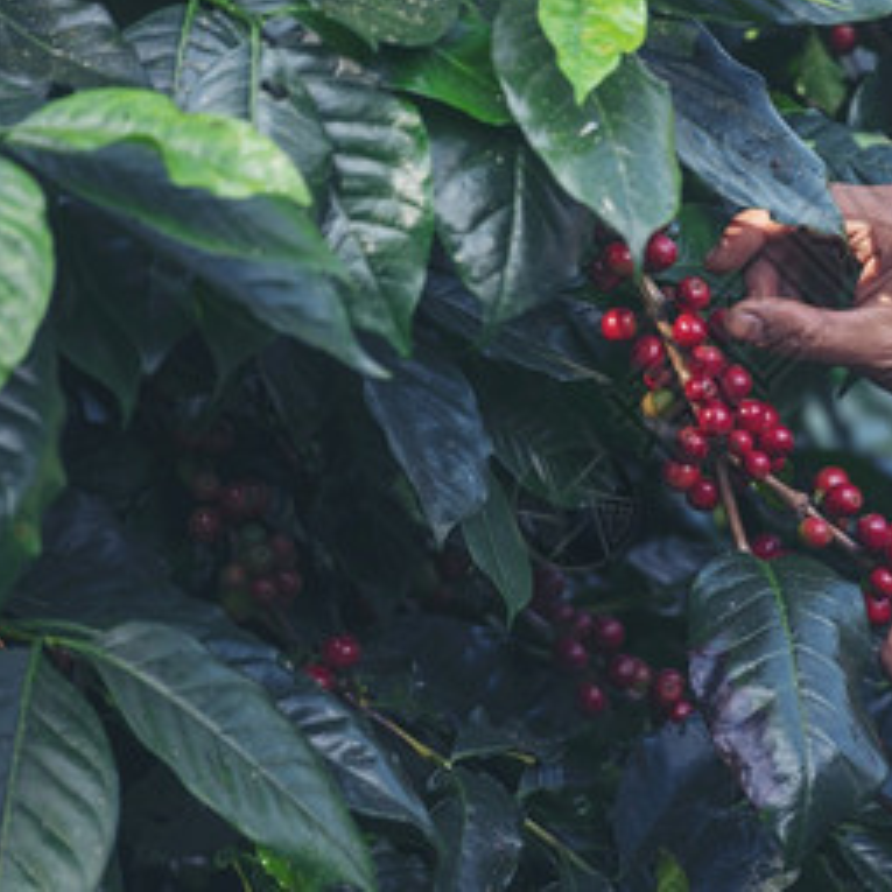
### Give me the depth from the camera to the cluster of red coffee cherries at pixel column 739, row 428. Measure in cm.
147.1 cm.

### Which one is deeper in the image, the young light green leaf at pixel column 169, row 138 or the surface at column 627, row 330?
The surface at column 627, row 330.

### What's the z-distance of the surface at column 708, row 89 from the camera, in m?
1.386 m.

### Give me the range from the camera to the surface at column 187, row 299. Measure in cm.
125.1 cm.

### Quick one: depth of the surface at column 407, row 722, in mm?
1469 mm.

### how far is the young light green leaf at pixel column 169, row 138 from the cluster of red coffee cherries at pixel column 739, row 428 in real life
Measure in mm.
381 mm.

